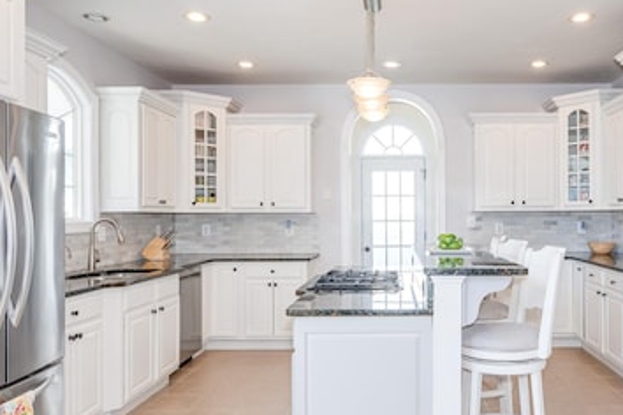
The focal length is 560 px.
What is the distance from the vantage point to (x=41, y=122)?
2.63m

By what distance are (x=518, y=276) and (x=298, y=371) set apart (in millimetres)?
1208

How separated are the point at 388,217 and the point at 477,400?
4.46m

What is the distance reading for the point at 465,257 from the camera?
3.50 metres

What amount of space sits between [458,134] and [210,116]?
261 centimetres

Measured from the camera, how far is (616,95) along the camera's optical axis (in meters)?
4.94

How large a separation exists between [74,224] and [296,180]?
6.96ft

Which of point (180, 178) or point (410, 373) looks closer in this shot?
point (410, 373)

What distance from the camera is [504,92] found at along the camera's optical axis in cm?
595

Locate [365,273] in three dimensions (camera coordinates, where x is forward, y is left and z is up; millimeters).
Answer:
(3669, -367, -436)

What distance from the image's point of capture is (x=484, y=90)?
5.97m

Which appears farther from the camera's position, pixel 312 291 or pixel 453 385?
pixel 312 291

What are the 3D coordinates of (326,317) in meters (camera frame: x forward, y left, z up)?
(2.45, -0.08, -0.48)

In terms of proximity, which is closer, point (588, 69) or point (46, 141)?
point (46, 141)

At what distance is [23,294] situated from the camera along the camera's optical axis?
249 cm

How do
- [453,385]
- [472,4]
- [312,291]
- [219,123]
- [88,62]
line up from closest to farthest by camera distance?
[453,385]
[312,291]
[472,4]
[88,62]
[219,123]

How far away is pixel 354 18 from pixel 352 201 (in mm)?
3005

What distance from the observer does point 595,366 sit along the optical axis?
4.56 metres

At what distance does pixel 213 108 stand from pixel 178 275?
1847 mm

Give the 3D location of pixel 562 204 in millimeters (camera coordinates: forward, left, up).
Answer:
(5383, -2550, 28)

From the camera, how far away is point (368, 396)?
8.00ft

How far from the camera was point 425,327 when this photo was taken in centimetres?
242

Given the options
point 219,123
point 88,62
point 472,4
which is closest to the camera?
point 472,4
